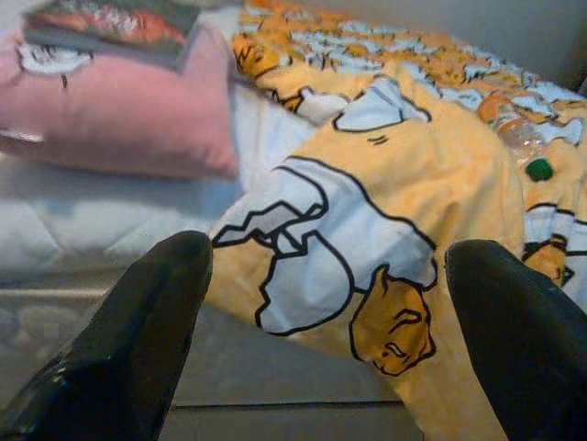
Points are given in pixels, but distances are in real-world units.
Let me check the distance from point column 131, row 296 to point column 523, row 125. Point column 523, row 125 lies at a distance from point column 131, row 296 of about 64.3 cm.
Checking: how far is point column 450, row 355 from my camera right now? The camera is separated from point column 450, row 355 by 41.4 cm.
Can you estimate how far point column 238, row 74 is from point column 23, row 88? Taking depth into account, point column 23, row 88 and point column 238, row 74 are 37.8 cm apart.
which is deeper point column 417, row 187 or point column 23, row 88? Of the two, point column 417, row 187 and point column 23, row 88, the farther is point column 417, row 187.
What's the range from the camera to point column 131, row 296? Along the camera's viewing axis, point column 131, row 296 is 6.7 cm out.
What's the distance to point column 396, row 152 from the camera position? Point column 396, row 152 appears at a camera distance of 44.0 cm.
